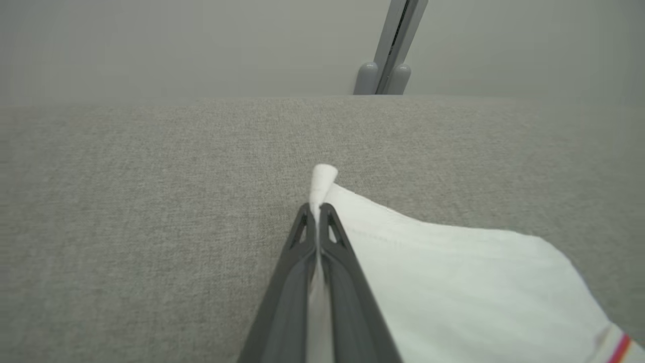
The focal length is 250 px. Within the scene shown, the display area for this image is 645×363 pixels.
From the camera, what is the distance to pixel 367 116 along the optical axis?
0.19m

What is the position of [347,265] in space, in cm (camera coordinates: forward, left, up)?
(7.2, -0.8, -2.1)

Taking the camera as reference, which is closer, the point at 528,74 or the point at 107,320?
the point at 107,320

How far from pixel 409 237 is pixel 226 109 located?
0.15 metres

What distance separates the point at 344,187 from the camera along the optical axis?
0.14 meters

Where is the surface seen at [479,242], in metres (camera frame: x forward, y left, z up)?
(0.127, -0.083, -0.026)

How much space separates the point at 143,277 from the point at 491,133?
0.809 ft

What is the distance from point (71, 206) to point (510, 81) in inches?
31.51

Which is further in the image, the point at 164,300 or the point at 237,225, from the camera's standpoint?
the point at 237,225

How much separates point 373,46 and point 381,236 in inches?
18.89

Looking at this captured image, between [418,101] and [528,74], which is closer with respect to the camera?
[418,101]

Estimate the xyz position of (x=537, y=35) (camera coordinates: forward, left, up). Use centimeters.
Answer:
(49.2, -45.7, 33.4)

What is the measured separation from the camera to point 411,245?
122mm

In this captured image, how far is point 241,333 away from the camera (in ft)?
0.31

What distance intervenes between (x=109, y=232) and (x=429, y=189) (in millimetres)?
168

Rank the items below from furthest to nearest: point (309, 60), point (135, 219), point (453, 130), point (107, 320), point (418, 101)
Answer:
point (309, 60) > point (418, 101) > point (453, 130) > point (135, 219) > point (107, 320)

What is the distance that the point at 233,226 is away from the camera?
12.0 centimetres

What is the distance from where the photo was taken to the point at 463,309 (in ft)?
0.34

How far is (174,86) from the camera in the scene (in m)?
0.48

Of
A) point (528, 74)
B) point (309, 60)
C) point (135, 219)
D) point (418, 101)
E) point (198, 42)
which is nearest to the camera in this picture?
point (135, 219)

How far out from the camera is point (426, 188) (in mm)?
148

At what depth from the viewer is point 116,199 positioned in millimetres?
123

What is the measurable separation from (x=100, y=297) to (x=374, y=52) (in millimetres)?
549
